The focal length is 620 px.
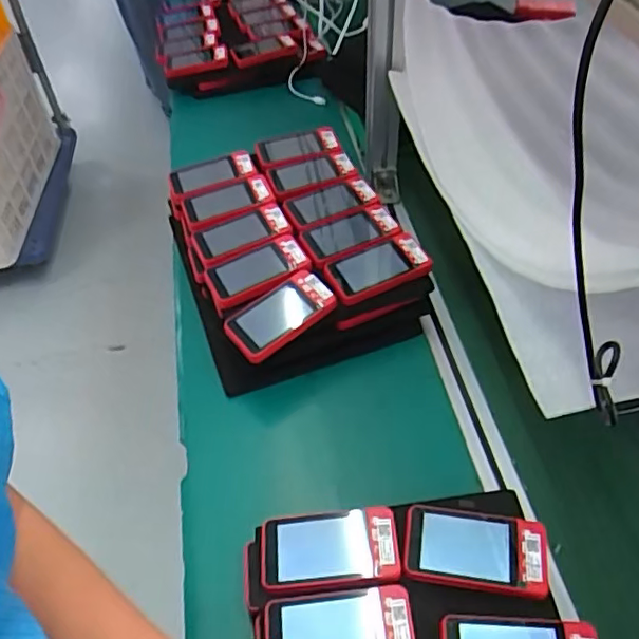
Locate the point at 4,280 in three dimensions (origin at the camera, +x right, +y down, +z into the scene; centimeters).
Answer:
(-94.6, -11.8, 185.9)

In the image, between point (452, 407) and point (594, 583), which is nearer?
point (594, 583)

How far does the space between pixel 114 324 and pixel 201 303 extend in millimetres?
1054

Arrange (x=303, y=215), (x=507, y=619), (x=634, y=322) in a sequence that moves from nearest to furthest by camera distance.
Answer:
(x=507, y=619)
(x=634, y=322)
(x=303, y=215)

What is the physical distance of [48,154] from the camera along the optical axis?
2003mm

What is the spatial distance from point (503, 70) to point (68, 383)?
1434mm

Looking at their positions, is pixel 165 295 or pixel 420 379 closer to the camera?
pixel 420 379

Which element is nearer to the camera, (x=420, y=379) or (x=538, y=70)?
(x=420, y=379)

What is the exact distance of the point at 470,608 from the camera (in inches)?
20.41

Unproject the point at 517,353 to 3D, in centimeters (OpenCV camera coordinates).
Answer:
(18.6, 3.2, 58.4)

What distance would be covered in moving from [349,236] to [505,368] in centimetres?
26.2

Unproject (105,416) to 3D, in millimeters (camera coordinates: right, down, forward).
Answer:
(-604, 273, 1752)

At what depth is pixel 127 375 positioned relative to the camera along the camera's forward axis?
1.74m

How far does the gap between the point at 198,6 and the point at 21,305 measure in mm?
1062

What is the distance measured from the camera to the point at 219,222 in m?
0.80

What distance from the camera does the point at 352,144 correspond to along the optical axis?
3.632 feet

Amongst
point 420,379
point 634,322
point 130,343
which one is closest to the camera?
point 634,322

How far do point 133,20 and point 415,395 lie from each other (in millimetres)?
1800

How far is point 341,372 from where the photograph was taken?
2.473 feet

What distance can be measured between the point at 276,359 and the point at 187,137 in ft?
2.34

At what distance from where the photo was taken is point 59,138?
82.58 inches

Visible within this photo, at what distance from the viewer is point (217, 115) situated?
1197 millimetres

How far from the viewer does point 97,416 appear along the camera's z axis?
176.1cm
